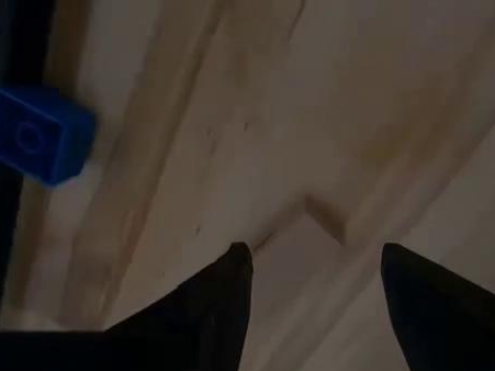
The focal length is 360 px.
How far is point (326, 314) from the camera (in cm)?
18.4
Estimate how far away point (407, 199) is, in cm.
15.3
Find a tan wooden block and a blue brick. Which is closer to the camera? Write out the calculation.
Tan wooden block: pixel (304, 235), depth ≈ 16.8 cm
Blue brick: pixel (41, 132), depth ≈ 14.6 cm
Depths: 14.6 < 16.8
Closer to the camera: blue brick
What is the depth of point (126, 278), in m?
0.20
